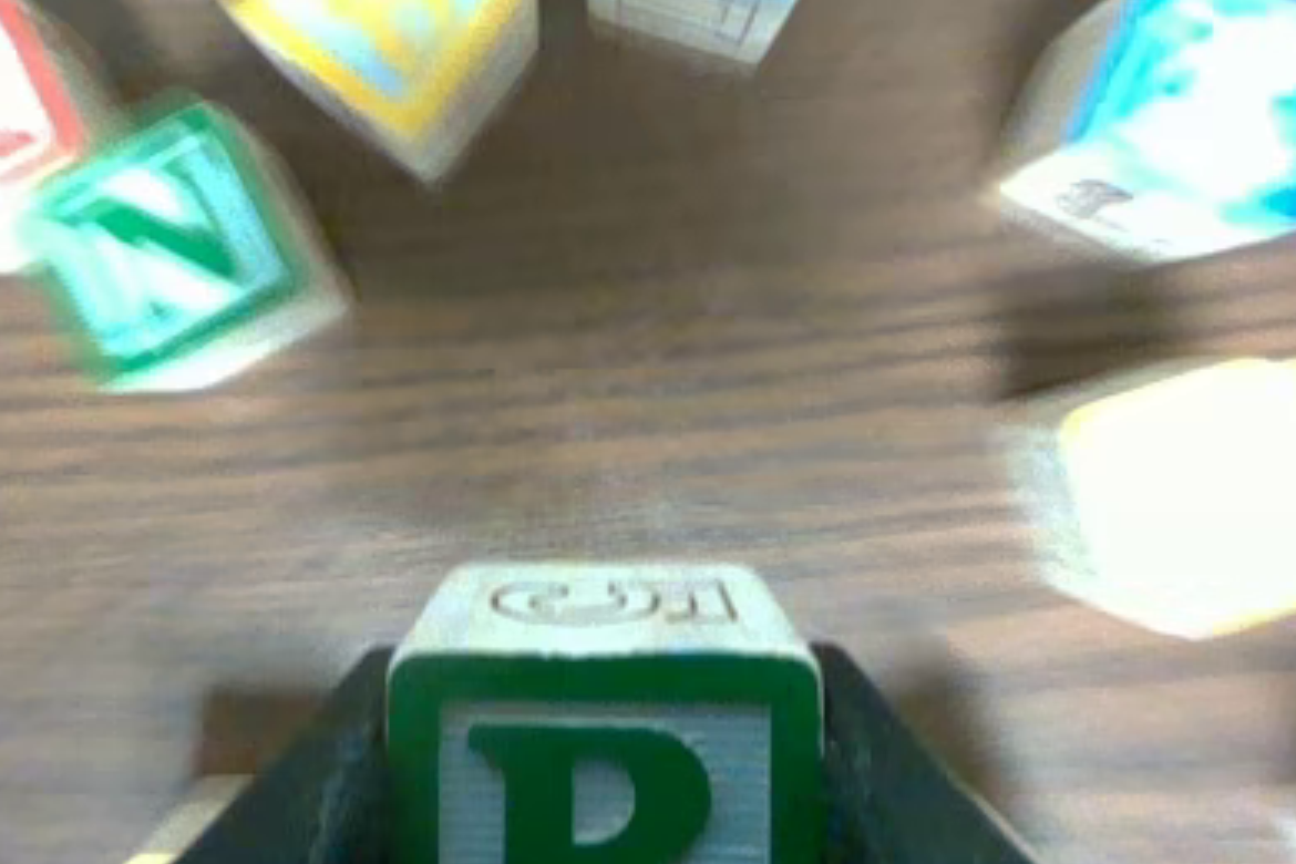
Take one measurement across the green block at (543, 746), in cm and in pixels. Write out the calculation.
Actual size ~ 2.9 cm
Opposite edges: (390, 746), (819, 746)
Apparent size = 819 - 390 = 429 px
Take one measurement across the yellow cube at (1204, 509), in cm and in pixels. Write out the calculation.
Actual size ~ 3.6 cm
Opposite edges: (1171, 368), (1233, 630)
Apparent size = sqrt((1233 - 1171)**2 + (630 - 368)**2) = 269 px
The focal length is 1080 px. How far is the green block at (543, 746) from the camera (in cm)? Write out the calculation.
Distance from the camera = focal length * actual size / apparent size = 1080 * 2.9 / 429 = 7.3 cm
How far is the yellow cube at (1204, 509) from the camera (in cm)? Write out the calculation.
Distance from the camera = focal length * actual size / apparent size = 1080 * 3.6 / 269 = 14.5 cm
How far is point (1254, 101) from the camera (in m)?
0.146
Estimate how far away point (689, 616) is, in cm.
8.1
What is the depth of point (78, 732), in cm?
16.9
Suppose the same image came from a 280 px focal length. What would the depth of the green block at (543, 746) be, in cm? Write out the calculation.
Distance from the camera = focal length * actual size / apparent size = 280 * 2.9 / 429 = 1.9 cm
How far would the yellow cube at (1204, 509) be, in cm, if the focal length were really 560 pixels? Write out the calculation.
Distance from the camera = focal length * actual size / apparent size = 560 * 3.6 / 269 = 7.5 cm
